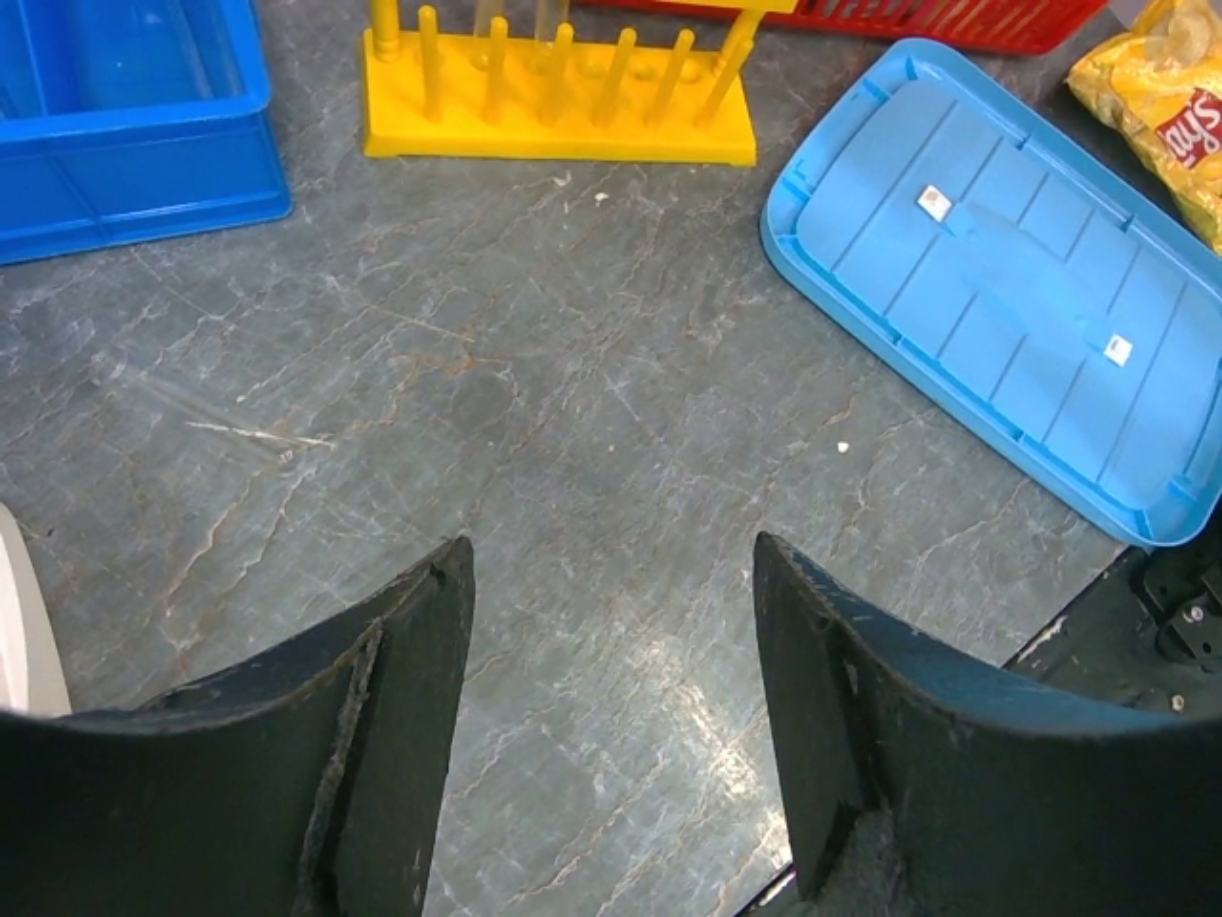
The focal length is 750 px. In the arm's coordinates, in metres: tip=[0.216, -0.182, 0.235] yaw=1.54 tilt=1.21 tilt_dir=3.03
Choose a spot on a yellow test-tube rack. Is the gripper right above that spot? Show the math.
Yellow test-tube rack: pixel (493, 94)
Where the gripper would land: (517, 652)
Offset right in the picture: about -0.030 m
Offset up in the picture: about 0.289 m
Picture right, in the arm's axes = (cos(yaw), sin(yaw)) = (cos(1.54), sin(1.54)) = (0.031, 1.000)
Picture up, in the arm's axes = (-sin(yaw), cos(yaw)) = (-1.000, 0.031)
Move = offset right * picture right + offset up * picture up = -0.030 * (0.031, 1.000) + 0.289 * (-1.000, 0.031) = (-0.290, -0.021) m
Goal = tip + move = (0.216, -0.182) + (-0.290, -0.021) = (-0.074, -0.203) m
Distance to move = sqrt((-0.290)^2 + (-0.021)^2) = 0.291 m
Lined up (within 0.02 m)? 0.291 >= 0.02, so no
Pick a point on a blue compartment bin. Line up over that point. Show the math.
Blue compartment bin: pixel (134, 167)
Where the gripper would land: (517, 652)
Offset right in the picture: about -0.181 m
Offset up in the picture: about 0.198 m
Picture right, in the arm's axes = (cos(yaw), sin(yaw)) = (cos(1.54), sin(1.54)) = (0.031, 1.000)
Picture up, in the arm's axes = (-sin(yaw), cos(yaw)) = (-1.000, 0.031)
Move = offset right * picture right + offset up * picture up = -0.181 * (0.031, 1.000) + 0.198 * (-1.000, 0.031) = (-0.204, -0.175) m
Goal = tip + move = (0.216, -0.182) + (-0.204, -0.175) = (0.012, -0.357) m
Distance to move = sqrt((-0.204)^2 + (-0.175)^2) = 0.269 m
Lined up before the move (within 0.02 m)? 0.269 >= 0.02, so no
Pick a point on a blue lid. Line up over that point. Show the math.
Blue lid: pixel (1016, 281)
Where the gripper would land: (517, 652)
Offset right in the picture: about 0.314 m
Offset up in the picture: about 0.239 m
Picture right, in the arm's axes = (cos(yaw), sin(yaw)) = (cos(1.54), sin(1.54)) = (0.031, 1.000)
Picture up, in the arm's axes = (-sin(yaw), cos(yaw)) = (-1.000, 0.031)
Move = offset right * picture right + offset up * picture up = 0.314 * (0.031, 1.000) + 0.239 * (-1.000, 0.031) = (-0.229, 0.321) m
Goal = tip + move = (0.216, -0.182) + (-0.229, 0.321) = (-0.013, 0.139) m
Distance to move = sqrt((-0.229)^2 + 0.321^2) = 0.394 m
Lined up before the move (within 0.02 m)? 0.394 >= 0.02, so no
